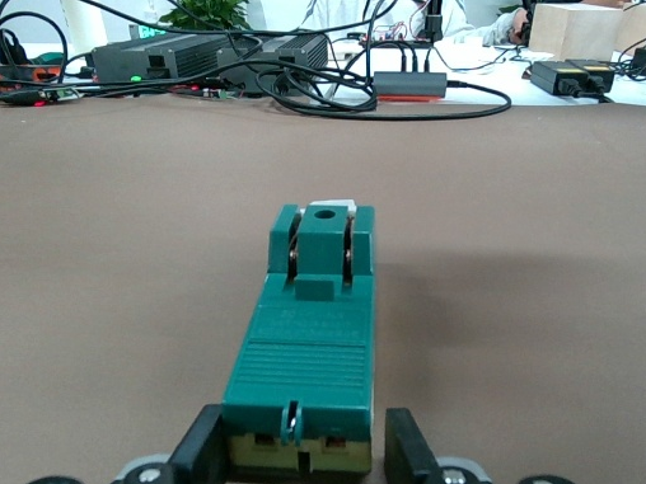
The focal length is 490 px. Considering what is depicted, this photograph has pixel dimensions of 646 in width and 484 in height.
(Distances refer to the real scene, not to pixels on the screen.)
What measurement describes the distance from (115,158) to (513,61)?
0.757m

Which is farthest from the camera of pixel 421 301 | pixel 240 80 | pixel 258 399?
pixel 240 80

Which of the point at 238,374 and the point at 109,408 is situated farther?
the point at 109,408

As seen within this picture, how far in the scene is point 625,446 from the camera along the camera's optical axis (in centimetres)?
15.1

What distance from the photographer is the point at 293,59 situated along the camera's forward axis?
0.659m

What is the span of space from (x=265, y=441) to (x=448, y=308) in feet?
0.374

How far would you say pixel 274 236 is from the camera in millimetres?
197

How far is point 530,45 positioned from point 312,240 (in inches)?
40.80

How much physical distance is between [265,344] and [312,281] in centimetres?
3.1

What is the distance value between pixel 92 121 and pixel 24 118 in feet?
0.281

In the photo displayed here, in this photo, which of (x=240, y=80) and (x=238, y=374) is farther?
(x=240, y=80)

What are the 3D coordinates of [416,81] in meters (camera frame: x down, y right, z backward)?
(-0.203, 0.119, -0.630)

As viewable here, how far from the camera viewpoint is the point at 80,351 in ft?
0.678

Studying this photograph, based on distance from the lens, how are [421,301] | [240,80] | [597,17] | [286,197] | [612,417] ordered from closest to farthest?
[612,417] < [421,301] < [286,197] < [240,80] < [597,17]

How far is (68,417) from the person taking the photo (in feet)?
0.572

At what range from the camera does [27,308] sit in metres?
0.236

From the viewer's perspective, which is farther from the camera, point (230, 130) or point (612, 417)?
point (230, 130)

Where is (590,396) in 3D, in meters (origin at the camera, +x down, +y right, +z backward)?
(0.057, 0.098, -0.171)

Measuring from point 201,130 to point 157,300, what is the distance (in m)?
0.309

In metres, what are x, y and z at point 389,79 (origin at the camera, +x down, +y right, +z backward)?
(-0.208, 0.086, -0.639)

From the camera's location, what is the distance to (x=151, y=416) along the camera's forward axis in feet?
0.568

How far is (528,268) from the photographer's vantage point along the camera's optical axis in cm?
25.2

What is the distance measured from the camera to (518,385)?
17.8 cm
